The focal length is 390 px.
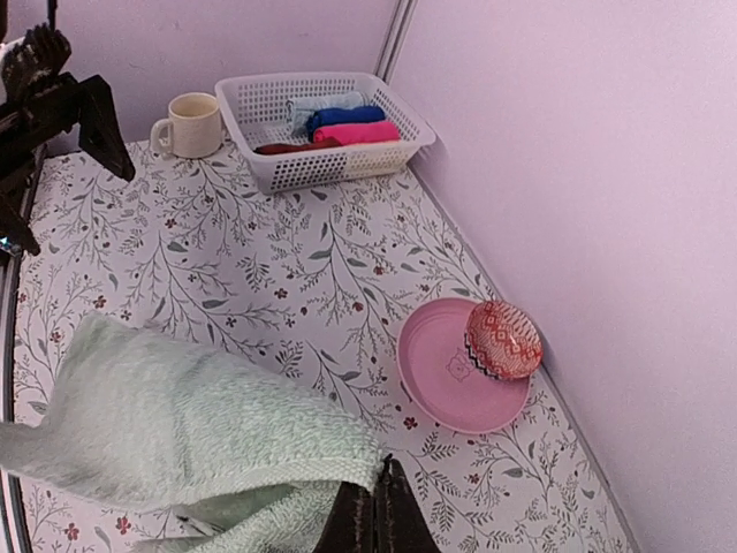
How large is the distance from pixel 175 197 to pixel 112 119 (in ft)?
1.137

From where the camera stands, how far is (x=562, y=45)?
418mm

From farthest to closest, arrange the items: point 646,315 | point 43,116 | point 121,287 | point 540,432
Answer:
point 540,432 > point 121,287 > point 646,315 > point 43,116

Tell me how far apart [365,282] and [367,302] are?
3.4 centimetres

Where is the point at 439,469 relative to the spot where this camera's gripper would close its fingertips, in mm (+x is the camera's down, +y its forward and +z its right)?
(179, 328, 80)

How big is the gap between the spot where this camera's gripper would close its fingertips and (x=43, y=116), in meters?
0.300

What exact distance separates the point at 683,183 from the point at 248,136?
0.702 meters

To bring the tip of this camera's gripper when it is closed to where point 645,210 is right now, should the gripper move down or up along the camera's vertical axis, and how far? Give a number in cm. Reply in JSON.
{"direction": "up", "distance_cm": 12.7}

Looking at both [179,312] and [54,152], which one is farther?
[54,152]

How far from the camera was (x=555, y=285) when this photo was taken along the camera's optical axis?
1.722 feet

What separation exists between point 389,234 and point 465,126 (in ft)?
0.749

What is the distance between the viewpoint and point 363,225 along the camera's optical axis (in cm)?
63.1

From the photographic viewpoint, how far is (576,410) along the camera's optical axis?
512 millimetres

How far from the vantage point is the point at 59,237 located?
46.1 cm

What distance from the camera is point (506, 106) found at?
0.535 m

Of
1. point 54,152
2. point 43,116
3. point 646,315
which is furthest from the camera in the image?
point 54,152

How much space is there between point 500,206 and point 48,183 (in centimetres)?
76.8

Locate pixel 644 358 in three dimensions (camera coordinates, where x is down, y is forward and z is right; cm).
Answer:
(10.7, 40.5, 34.6)

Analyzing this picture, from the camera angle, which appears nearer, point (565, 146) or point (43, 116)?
point (43, 116)

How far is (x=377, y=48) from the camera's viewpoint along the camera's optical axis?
75.2 cm

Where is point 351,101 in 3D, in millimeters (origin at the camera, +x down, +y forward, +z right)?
(-346, 740, -38)

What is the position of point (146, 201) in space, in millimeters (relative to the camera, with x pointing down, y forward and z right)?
(-115, 546, -354)

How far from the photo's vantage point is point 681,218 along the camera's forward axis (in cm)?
33.8

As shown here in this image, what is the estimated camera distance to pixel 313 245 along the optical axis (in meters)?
0.577

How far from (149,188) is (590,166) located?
0.655 meters

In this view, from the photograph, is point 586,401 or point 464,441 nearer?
point 464,441

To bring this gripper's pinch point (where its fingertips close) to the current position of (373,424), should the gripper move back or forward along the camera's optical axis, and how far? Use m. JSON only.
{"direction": "forward", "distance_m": 0.344}
